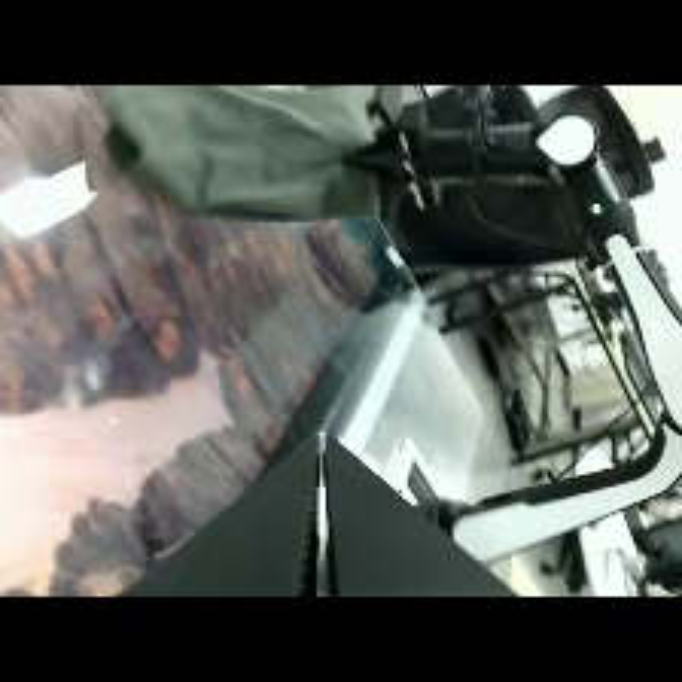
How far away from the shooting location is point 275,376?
2.814ft

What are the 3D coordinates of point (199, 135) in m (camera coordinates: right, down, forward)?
(-0.134, -0.245, 0.825)

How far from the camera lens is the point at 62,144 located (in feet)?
2.248

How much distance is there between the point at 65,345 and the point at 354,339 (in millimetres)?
517

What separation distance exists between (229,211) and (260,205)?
0.039m

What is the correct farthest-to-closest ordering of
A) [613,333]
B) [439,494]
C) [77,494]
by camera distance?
[613,333], [439,494], [77,494]

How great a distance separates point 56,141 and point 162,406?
0.266 m

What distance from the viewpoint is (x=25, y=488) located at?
53.3 cm

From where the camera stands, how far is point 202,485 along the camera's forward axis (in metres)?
0.694

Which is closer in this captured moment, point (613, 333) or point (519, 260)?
point (519, 260)

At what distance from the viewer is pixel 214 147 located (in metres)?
0.830

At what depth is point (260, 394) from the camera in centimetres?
82.0

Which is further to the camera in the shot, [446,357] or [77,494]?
[446,357]

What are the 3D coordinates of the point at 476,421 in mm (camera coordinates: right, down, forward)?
(291, 127, 1344)

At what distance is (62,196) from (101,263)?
6.9cm

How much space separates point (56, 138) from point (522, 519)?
61.5 centimetres

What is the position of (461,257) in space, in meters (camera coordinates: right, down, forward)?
(0.346, -0.230, 1.768)

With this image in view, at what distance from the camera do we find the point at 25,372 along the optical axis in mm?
567

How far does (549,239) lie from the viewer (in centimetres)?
165.7

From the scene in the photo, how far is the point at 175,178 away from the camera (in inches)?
31.75

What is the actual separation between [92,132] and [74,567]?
0.424 meters

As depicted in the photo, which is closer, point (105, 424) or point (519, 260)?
point (105, 424)

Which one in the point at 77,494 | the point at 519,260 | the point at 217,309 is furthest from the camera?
the point at 519,260
